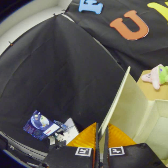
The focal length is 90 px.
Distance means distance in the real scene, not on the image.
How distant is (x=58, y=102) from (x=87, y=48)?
71.5 centimetres

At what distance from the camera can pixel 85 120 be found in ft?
3.169

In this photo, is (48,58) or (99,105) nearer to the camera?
(48,58)

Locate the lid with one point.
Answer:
(122, 103)

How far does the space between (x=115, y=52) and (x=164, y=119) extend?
2.748 feet

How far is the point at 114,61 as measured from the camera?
89.1 centimetres

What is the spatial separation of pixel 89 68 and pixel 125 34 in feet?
1.729

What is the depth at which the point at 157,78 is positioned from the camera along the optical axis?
0.416m

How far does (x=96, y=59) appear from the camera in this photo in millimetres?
853

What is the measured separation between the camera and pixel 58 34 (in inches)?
29.77

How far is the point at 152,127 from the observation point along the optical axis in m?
0.249

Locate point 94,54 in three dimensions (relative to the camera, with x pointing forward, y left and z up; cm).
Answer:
(84.2, -10.0, 35.4)

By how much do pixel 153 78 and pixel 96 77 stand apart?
22.04 inches

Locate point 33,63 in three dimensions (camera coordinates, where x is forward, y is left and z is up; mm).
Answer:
(786, 558, 255)

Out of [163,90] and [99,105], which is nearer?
[163,90]

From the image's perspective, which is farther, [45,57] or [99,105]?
[99,105]

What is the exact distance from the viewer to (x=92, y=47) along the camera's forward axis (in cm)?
82.5

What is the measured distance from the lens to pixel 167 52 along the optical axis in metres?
0.387
